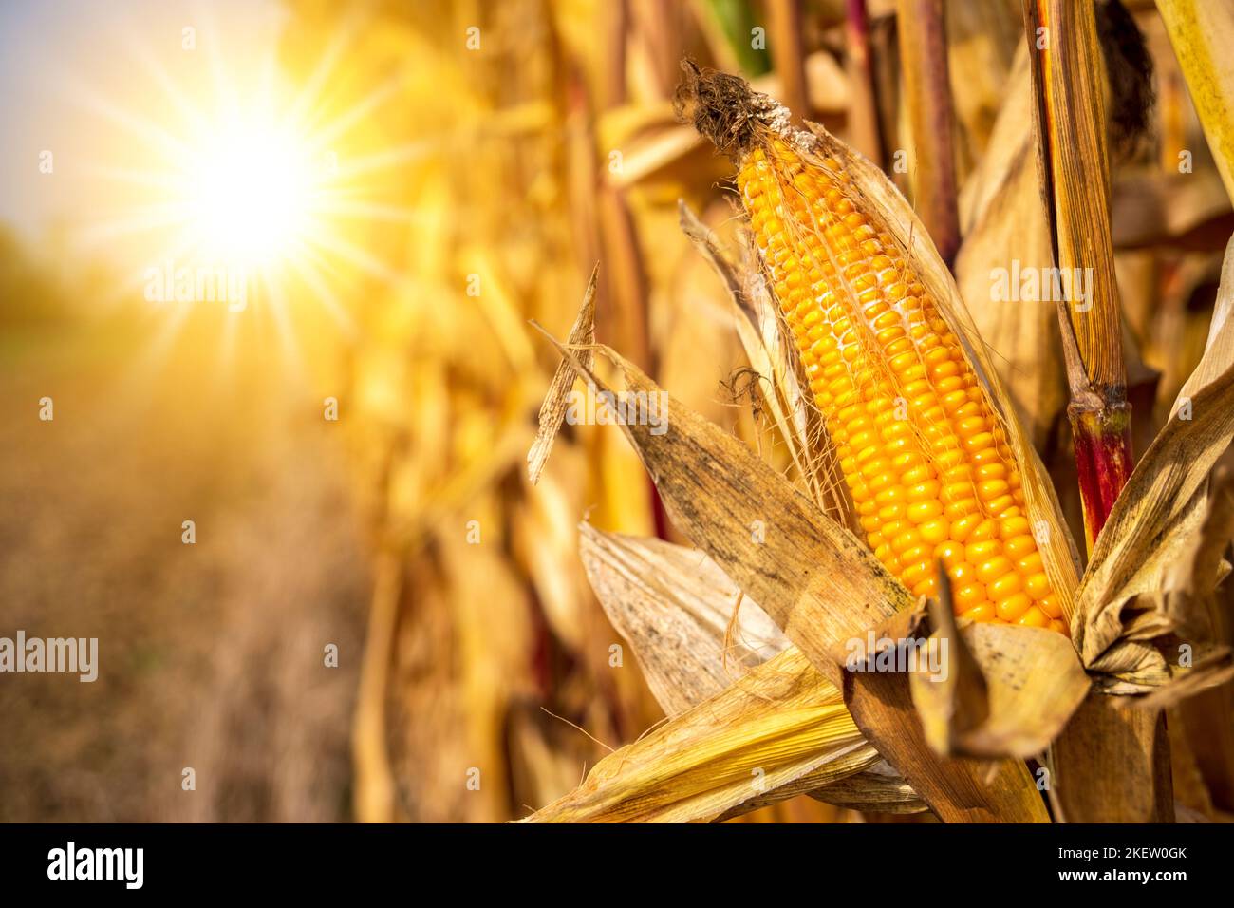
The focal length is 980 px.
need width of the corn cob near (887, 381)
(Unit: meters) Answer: 0.044 m
